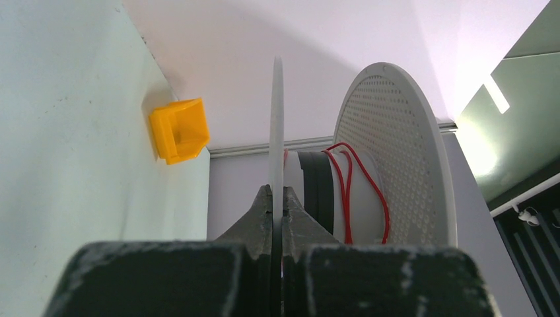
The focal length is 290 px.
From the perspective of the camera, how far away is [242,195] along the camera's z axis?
39.94 inches

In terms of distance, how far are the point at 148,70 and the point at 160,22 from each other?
0.343 feet

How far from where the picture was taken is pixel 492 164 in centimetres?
180.0

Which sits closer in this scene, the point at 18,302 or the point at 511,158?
the point at 18,302

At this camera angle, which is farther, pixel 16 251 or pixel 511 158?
pixel 511 158

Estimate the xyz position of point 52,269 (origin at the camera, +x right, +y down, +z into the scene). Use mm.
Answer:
(-269, 130, 329)

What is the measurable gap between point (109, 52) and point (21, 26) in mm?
162

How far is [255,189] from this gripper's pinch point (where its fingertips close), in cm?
88.3

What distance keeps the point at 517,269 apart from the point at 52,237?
2853 millimetres

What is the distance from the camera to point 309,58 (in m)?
0.735

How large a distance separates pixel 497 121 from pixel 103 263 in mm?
1779

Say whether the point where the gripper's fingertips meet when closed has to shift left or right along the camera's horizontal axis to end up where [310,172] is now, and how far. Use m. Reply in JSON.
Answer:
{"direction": "right", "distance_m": 0.019}

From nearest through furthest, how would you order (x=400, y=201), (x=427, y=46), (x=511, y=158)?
(x=400, y=201) → (x=427, y=46) → (x=511, y=158)

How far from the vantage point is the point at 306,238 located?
8.2 cm

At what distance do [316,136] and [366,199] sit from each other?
0.900 metres

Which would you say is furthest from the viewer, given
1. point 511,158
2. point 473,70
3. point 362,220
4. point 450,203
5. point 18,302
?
point 511,158

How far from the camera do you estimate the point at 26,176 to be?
30.8cm

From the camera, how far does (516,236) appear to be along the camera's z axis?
2146mm

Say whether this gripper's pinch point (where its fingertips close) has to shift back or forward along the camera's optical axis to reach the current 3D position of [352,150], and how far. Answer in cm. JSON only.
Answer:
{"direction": "forward", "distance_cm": 4.3}

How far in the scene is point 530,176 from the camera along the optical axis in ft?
6.174

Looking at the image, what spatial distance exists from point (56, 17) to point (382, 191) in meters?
0.468

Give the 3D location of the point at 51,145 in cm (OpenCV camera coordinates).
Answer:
(-28.4, -1.6, 34.7)

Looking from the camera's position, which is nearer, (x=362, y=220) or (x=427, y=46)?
(x=362, y=220)

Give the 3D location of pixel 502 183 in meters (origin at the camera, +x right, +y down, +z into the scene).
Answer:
(1.579, 0.180, 2.012)

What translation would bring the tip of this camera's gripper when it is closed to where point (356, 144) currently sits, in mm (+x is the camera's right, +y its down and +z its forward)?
(56, -29, 59)

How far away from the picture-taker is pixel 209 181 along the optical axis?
0.992m

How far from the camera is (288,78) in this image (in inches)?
31.00
